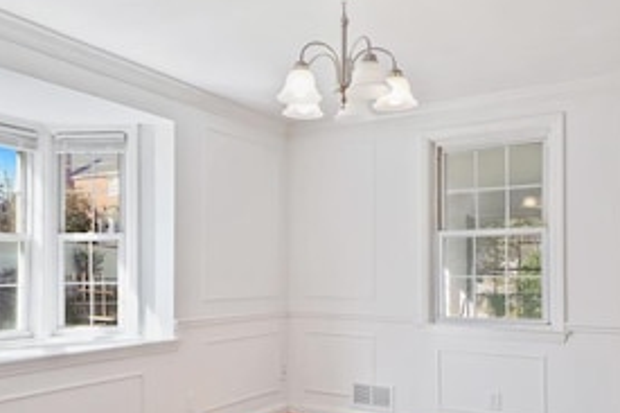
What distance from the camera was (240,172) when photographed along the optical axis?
532 centimetres

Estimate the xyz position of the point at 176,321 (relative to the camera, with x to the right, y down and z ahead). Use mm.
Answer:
(-954, 820, 4510)

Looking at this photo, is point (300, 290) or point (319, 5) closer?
point (319, 5)

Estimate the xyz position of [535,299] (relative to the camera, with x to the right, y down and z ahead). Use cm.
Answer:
(163, 70, 503)

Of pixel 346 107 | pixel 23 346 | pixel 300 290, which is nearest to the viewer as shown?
pixel 346 107

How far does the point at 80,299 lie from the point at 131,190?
86 centimetres

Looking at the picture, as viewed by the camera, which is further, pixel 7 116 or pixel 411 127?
pixel 411 127

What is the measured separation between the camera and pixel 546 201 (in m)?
5.03

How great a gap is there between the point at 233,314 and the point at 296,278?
2.87 ft

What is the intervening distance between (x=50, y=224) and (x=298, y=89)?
7.92 ft

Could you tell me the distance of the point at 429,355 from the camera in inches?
206

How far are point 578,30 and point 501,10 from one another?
2.04ft

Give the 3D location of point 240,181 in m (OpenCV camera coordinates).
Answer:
(-0.59, -0.19, 5.31)

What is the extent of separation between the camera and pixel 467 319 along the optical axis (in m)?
5.25

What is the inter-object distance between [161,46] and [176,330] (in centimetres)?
193

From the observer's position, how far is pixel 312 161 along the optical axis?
5.86m

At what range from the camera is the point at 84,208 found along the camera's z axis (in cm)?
458

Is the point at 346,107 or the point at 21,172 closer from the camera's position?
the point at 346,107

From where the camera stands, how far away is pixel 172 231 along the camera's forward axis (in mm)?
4556

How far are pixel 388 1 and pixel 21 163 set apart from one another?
2.63 meters

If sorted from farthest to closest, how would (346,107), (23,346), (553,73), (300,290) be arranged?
(300,290) → (553,73) → (23,346) → (346,107)

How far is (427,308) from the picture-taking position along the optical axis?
5.28m

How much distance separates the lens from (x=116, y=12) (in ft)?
11.0
